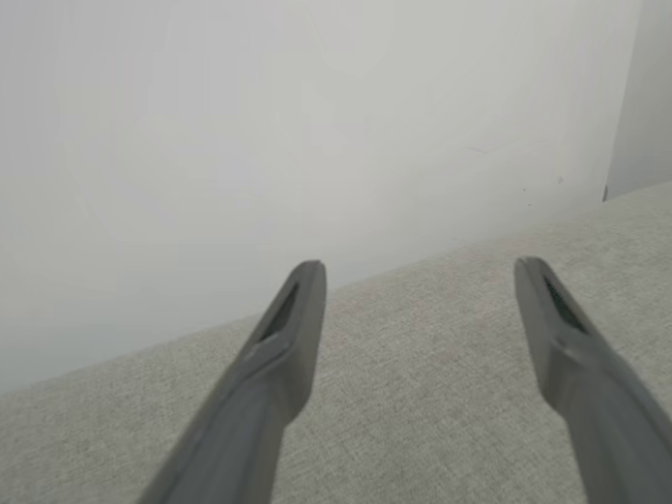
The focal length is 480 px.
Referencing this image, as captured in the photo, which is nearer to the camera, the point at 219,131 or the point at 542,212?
the point at 219,131

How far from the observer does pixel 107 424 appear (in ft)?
0.796

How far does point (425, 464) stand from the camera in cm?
19.0

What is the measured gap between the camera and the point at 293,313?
9.3cm

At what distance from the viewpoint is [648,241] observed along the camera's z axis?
1.024ft

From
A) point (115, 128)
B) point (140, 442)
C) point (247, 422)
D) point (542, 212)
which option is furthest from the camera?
point (542, 212)

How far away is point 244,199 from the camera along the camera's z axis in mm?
404

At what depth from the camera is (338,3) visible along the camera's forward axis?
361 mm

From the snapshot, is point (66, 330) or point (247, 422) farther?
point (66, 330)

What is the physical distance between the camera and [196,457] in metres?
0.069

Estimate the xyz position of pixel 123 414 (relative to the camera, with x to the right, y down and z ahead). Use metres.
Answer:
(-0.096, 0.074, 0.246)

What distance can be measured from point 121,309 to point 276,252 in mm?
122

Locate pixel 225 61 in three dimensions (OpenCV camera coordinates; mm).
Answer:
(-79, -137, 350)

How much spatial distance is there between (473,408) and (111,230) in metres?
0.284

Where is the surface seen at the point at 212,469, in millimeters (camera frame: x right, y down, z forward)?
(-15, 28, 67)

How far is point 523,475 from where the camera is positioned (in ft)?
0.583

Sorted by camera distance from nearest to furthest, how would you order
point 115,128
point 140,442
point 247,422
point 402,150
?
point 247,422
point 140,442
point 115,128
point 402,150

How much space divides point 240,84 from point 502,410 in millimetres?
287

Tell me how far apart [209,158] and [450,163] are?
0.771ft

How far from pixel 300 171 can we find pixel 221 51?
112 millimetres

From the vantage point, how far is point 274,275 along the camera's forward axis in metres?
0.445

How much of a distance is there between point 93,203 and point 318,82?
0.603 ft

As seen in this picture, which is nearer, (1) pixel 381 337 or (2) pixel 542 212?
(1) pixel 381 337
